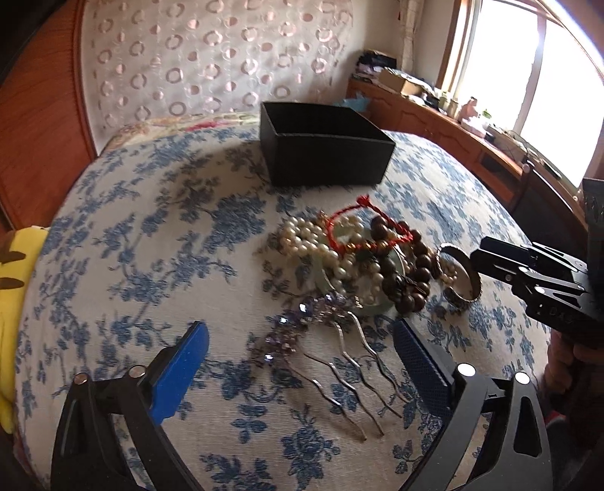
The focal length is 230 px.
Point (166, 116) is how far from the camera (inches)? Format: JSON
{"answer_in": 58.8}
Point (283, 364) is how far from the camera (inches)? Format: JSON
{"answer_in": 4.8}
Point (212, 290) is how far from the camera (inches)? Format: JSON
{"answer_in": 5.7}
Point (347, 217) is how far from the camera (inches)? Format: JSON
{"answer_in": 6.8}
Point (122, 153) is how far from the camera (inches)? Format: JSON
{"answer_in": 10.0}
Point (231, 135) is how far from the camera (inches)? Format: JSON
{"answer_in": 11.7}
